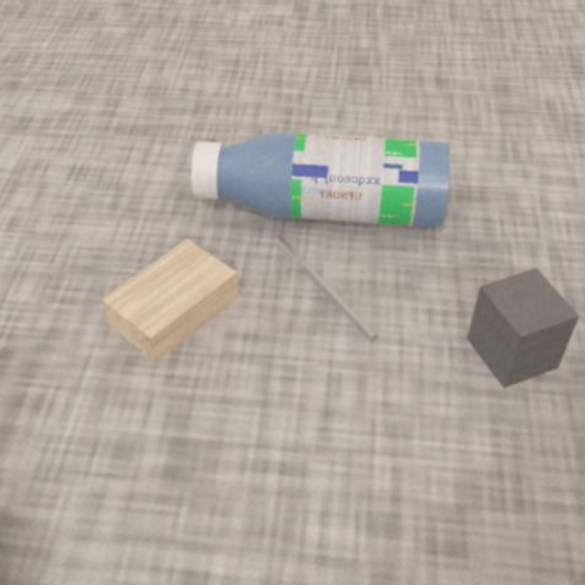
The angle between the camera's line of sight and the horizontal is 47 deg.
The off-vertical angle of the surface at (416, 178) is 45 deg.
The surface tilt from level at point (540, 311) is 0 deg.
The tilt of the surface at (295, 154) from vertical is 69 deg.
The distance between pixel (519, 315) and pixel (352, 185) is 110 millimetres.
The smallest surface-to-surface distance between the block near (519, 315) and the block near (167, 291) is 111 millimetres.
